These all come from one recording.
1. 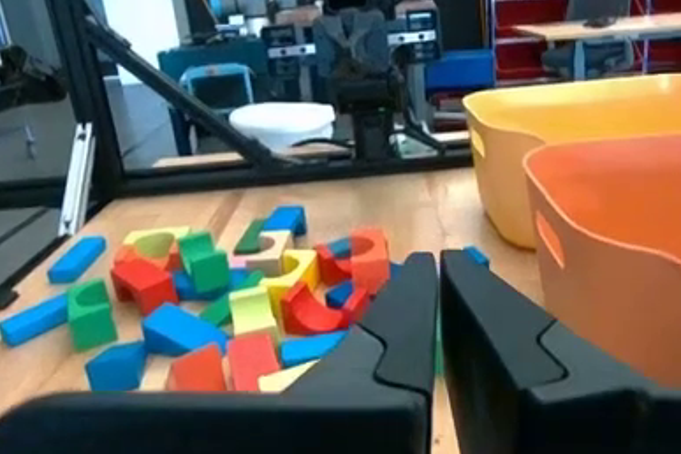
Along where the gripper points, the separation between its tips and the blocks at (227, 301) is 12 in.
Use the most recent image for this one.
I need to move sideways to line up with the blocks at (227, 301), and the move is 5 in to the left.
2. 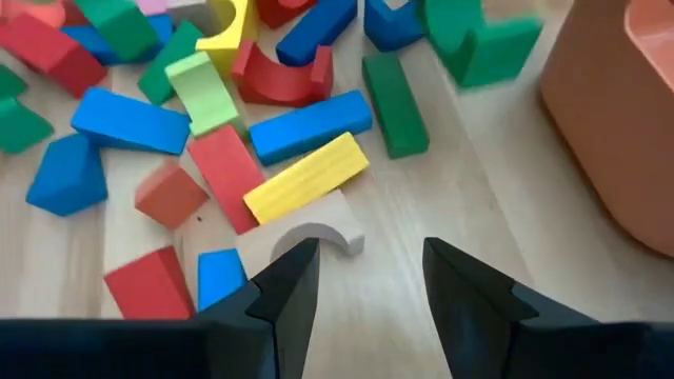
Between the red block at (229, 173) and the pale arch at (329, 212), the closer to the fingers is the pale arch.
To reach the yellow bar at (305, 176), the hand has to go left.
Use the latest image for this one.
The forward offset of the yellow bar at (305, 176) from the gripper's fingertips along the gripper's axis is 3 in.
